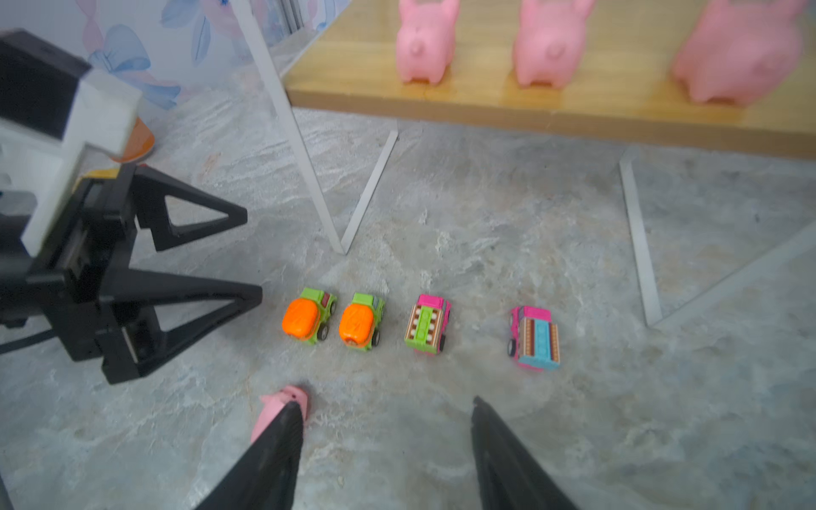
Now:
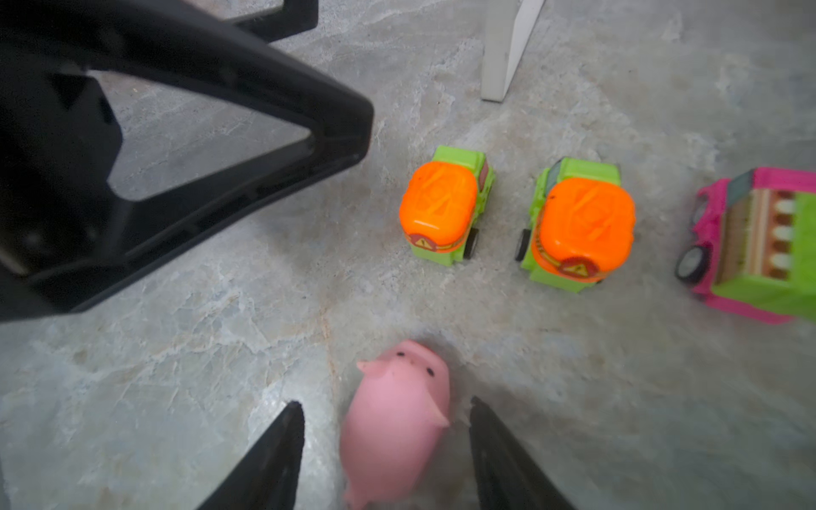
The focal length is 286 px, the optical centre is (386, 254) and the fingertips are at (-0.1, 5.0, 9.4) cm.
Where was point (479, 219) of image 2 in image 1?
[328, 319]
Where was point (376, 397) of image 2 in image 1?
[266, 412]
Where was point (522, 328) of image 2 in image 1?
[346, 372]
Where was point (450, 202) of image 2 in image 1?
[302, 318]
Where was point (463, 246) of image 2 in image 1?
[314, 335]
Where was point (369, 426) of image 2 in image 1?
[261, 428]
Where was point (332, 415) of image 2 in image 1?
[249, 432]
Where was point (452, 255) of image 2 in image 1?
[311, 340]
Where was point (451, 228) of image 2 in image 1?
[303, 330]
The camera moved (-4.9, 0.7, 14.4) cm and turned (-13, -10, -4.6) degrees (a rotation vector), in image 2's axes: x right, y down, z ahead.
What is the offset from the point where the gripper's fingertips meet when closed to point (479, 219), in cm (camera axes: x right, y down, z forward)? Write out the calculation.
Match in image 1: (328, 319)
Lens distortion: small
With the camera's turn undone = (328, 319) rotated by (13, 10, 4.6) degrees = (377, 250)
Shift in x = 377 - 479 = -102 px
Pixels from centre = 377 - 386 = -9 px
Depth = (focal length · move right - pixels from centre · move ahead) / shift = (286 · (-4.9) - (-9) · 14.4) / (-102) = (-1401.4 - (-129.6)) / (-102) = -1271.8 / (-102) = 12.5 cm
Right of the camera = (x - centre x) · depth / focal length = (479 - 386) · 12.5 / 286 = 4.1 cm
Down from the camera = (y - centre y) · depth / focal length = (219 - 254) · 12.5 / 286 = -1.5 cm
Offset = (right, down, depth) - fingertips = (4.1, -1.5, 12.5) - (-0.1, 5.0, 9.4) = (4.2, -6.5, 3.1) cm
Is that point where the fingertips would close? no
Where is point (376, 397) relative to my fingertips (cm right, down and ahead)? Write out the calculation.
Match in image 1: (266, 412)
Lens distortion: small, but non-square pixels can throw off triangulation
Depth ≈ 9.2 cm
Right of the camera ≈ -0.3 cm
Down from the camera ≈ 4.3 cm
Offset = (right, down, depth) - fingertips = (-0.3, 4.3, 9.2) - (-0.1, 5.0, 9.4) = (-0.2, -0.7, -0.2) cm
Is that point where the fingertips would close? yes
